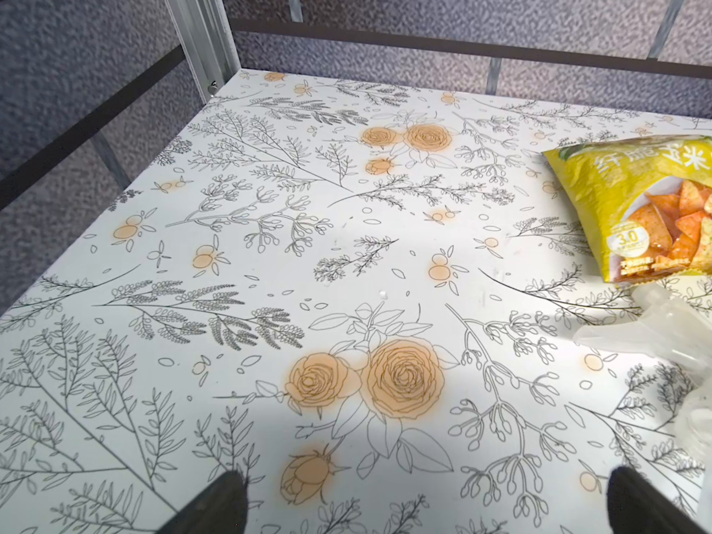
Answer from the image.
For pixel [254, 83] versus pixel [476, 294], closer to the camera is pixel [476, 294].
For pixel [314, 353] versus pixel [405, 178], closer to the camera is pixel [314, 353].
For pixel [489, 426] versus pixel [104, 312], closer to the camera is pixel [489, 426].
